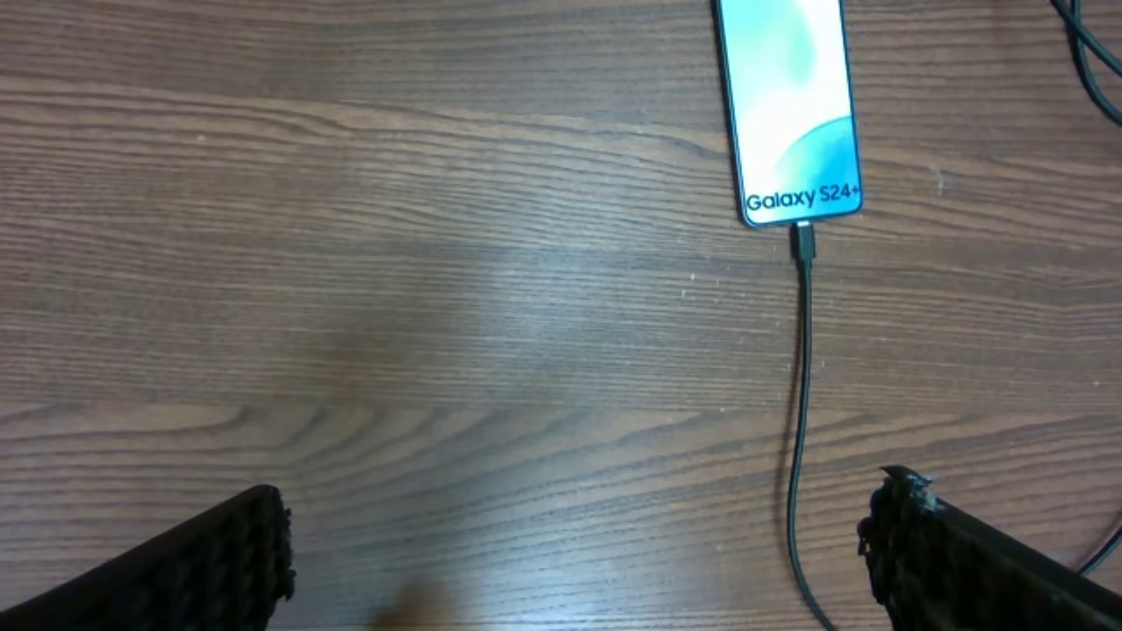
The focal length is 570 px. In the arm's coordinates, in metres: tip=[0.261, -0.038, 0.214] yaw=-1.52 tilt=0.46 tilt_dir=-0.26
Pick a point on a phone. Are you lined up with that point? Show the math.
Phone: at (793, 123)
Where the gripper would land: (498, 368)
Gap right in the picture ≈ 0.168 m
Gap up in the picture ≈ 0.144 m
Picture right, in the arm's axes = (cos(yaw), sin(yaw)) = (cos(-1.52), sin(-1.52)) = (0.051, -0.999)
Picture up, in the arm's axes = (-sin(yaw), cos(yaw)) = (0.999, 0.051)
Move = gap right × picture right + gap up × picture up = 0.168 × (0.051, -0.999) + 0.144 × (0.999, 0.051) = (0.152, -0.160) m
New position = tip + move = (0.261, -0.038) + (0.152, -0.160) = (0.413, -0.198) m
Distance to move = √(0.152² + (-0.160)²) = 0.221 m
Lined up (within 0.02 m)? 0.221 ≥ 0.02, so no
